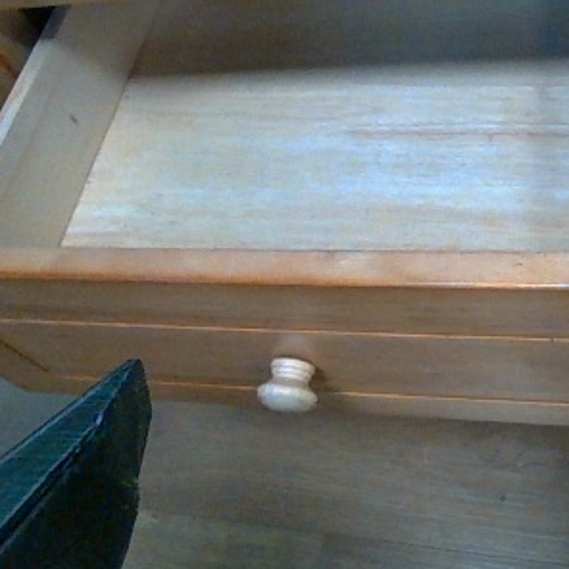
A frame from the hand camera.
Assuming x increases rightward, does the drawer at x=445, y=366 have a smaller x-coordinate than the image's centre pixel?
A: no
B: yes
A
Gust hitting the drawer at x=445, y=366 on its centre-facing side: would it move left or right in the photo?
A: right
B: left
A
